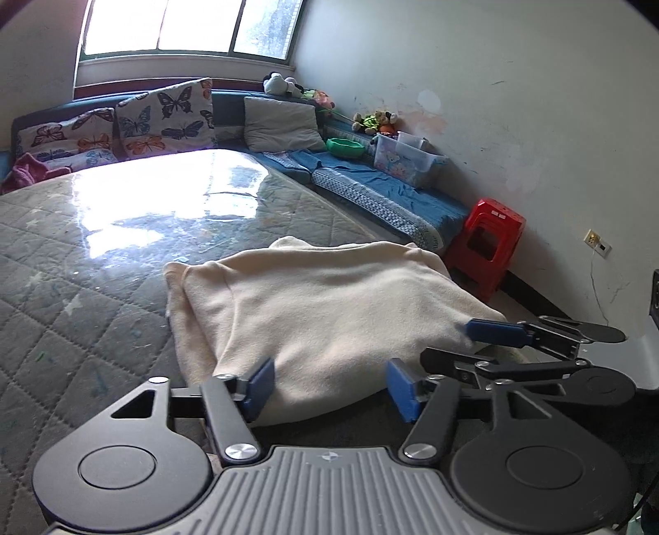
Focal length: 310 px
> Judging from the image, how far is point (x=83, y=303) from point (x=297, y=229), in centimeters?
~25.2 cm
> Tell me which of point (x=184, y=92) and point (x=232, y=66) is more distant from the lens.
Point (x=232, y=66)
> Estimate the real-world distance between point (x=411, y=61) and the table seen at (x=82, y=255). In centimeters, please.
~237.6 cm
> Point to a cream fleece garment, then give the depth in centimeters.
(x=321, y=304), 21.7 cm
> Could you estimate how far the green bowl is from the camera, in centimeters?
~191.5 cm
